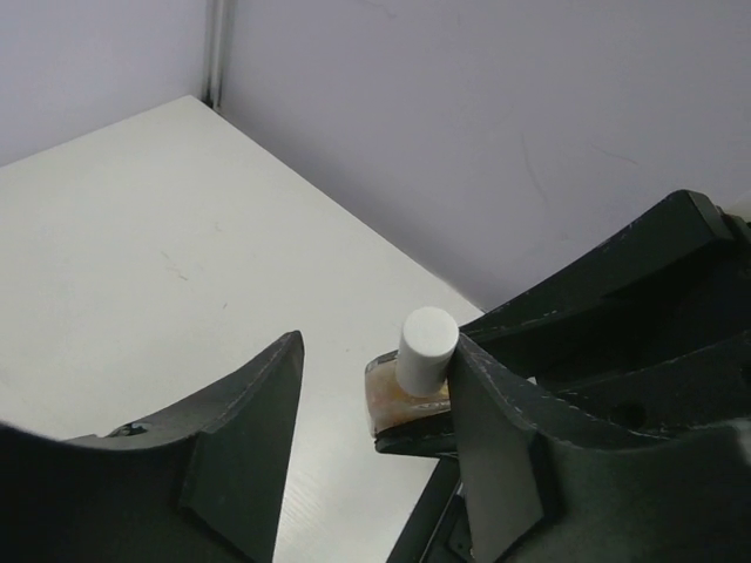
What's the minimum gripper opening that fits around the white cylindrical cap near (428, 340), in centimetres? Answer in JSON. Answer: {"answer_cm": 1.4}
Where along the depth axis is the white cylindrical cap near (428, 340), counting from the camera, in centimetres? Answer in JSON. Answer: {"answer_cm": 12.7}
